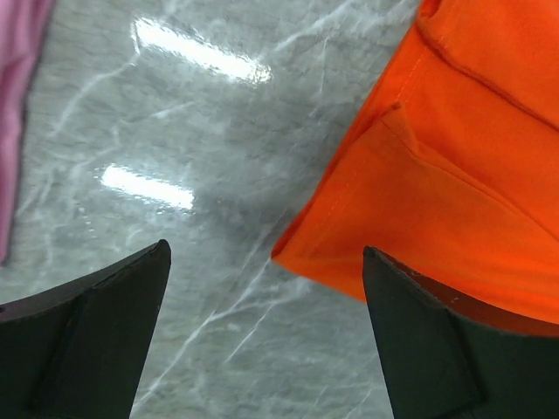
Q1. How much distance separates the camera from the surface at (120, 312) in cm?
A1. 10

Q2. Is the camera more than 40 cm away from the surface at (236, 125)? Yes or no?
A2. no

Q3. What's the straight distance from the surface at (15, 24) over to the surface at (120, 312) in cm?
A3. 15

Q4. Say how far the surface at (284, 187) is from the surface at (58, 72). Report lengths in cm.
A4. 14

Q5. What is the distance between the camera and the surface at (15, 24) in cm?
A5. 16

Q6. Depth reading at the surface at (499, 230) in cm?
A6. 21

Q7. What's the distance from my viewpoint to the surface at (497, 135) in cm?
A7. 19

